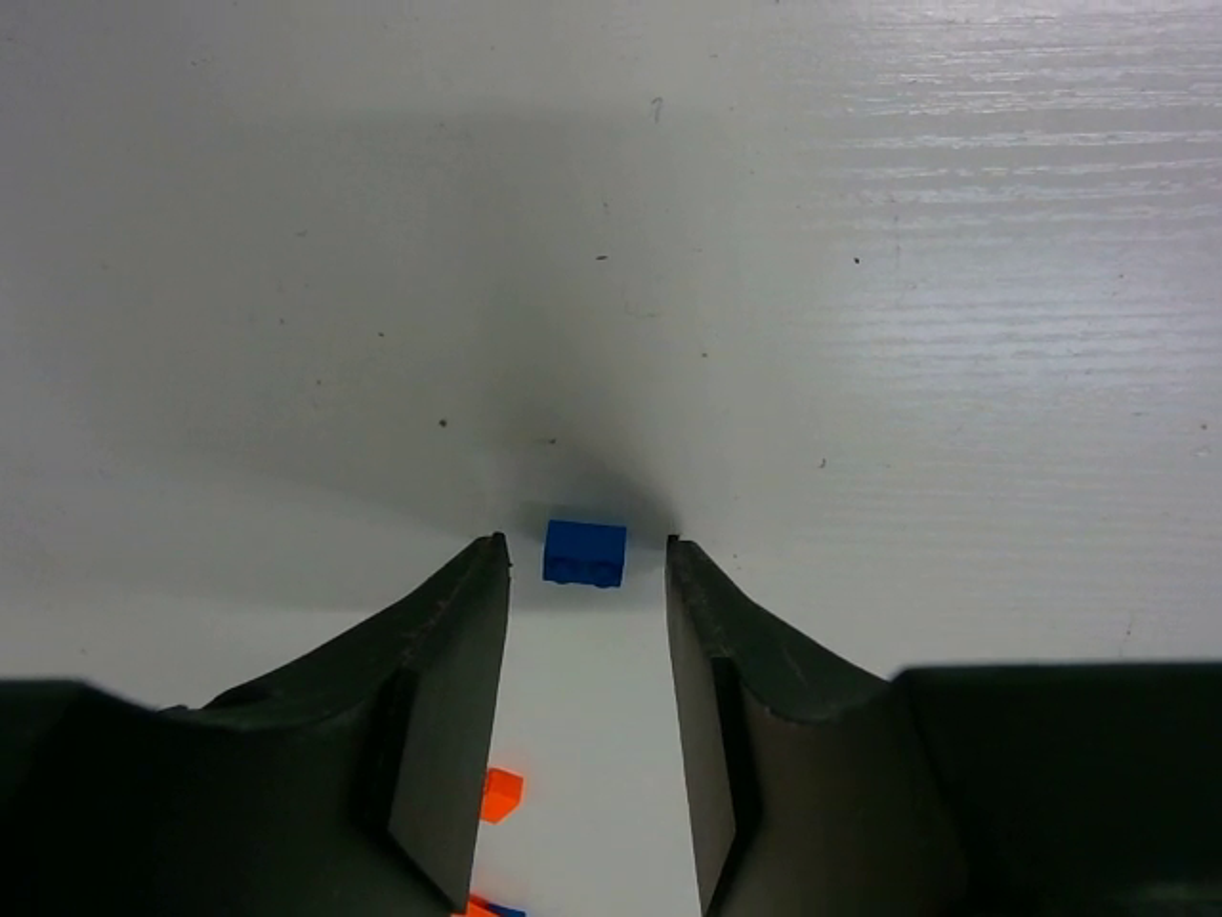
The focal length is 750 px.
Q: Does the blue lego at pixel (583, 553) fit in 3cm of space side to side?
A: Yes.
